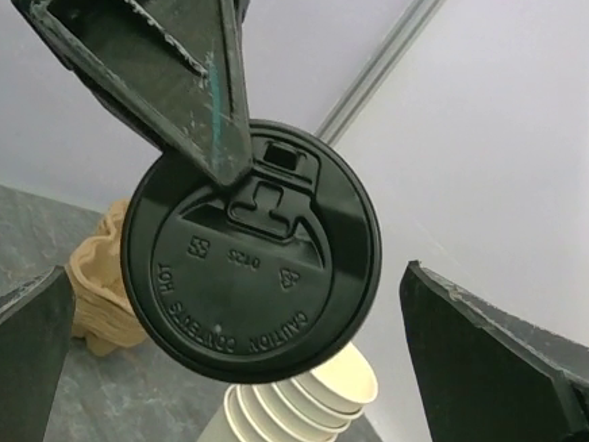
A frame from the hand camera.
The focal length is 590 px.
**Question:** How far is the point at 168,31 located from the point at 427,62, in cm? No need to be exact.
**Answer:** ~82 centimeters

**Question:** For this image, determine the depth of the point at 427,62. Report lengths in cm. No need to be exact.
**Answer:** ~94 centimeters

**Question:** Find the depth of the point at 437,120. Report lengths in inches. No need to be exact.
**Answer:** ~36 inches

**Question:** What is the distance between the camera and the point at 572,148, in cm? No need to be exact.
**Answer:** ~77 centimeters

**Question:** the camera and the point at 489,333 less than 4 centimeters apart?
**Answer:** no

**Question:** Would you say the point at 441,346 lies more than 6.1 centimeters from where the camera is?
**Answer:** yes

